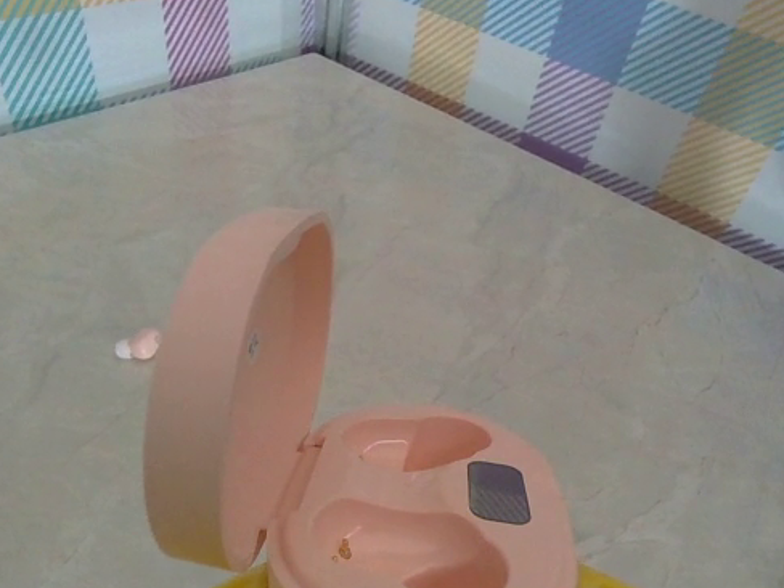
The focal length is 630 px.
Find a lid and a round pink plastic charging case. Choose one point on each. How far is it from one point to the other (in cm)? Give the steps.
Lid: at (243, 347), depth ~ 6.3 cm
Round pink plastic charging case: at (415, 524), depth ~ 8.3 cm
Gap in the image plane ~ 2.8 cm
Depth gap = 8.3 - 6.3 = 2.0 cm
Total distance = sqrt(gap in the image plane**2 + depth gap**2) = sqrt(2.8**2 + 2.0**2) = 3.4 cm
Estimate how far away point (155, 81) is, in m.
0.656
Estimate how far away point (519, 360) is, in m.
0.448
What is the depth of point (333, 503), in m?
0.082
